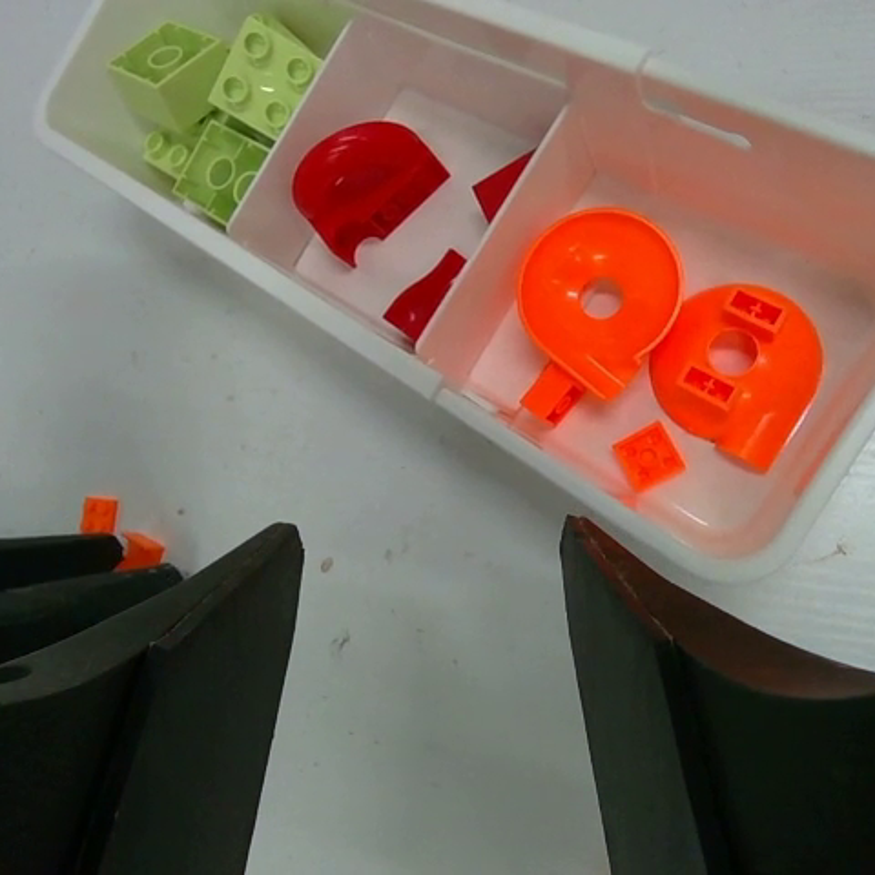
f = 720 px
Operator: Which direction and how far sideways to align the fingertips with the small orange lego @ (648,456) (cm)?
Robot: Right: 6.2 centimetres.
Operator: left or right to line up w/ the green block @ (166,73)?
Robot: Left.
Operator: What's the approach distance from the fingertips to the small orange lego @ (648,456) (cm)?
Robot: About 5.2 centimetres.
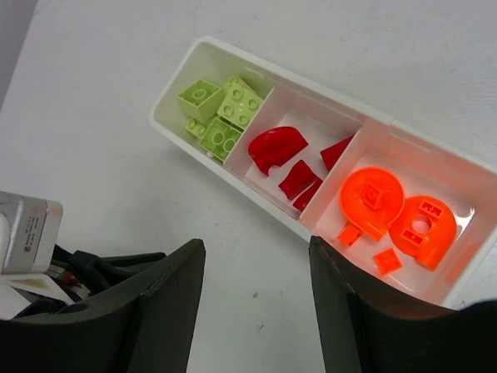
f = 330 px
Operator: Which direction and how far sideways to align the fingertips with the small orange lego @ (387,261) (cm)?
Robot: Right: 9.6 centimetres.
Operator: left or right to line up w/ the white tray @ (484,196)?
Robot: Right.
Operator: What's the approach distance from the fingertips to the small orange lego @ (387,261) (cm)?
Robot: About 4.4 centimetres.
